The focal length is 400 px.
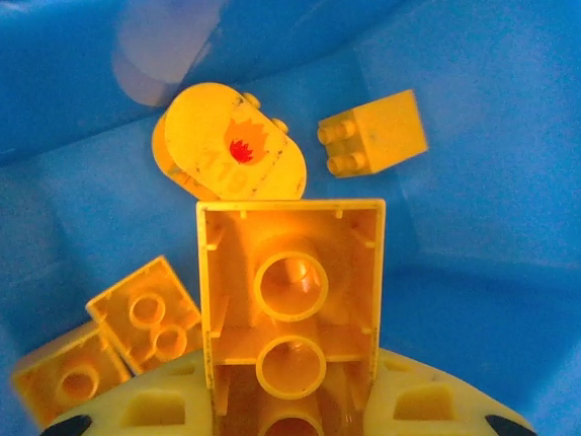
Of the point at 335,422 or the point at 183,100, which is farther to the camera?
the point at 183,100

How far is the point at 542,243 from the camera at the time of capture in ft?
0.560

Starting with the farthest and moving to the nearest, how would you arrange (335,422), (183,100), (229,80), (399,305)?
(399,305), (229,80), (183,100), (335,422)

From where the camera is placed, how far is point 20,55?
0.071 metres

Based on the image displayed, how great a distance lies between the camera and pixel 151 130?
170 mm

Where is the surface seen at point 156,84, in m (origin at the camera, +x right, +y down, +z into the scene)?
(-0.044, -0.043, 0.127)

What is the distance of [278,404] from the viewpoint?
72 mm

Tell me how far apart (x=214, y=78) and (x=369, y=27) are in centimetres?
8.4

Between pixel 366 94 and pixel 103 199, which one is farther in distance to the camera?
pixel 366 94

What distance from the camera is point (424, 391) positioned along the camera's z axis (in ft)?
0.227

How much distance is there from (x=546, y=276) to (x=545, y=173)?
47 millimetres

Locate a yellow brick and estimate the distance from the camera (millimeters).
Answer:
(291,292), 74 millimeters

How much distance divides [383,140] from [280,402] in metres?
0.143

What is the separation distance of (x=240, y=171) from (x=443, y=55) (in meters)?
0.101

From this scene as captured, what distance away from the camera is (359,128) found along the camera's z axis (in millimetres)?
183

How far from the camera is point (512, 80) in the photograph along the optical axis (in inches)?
5.97

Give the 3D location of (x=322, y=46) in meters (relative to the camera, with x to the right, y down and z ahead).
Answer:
(0.014, -0.078, 0.181)

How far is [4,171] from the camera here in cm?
14.5
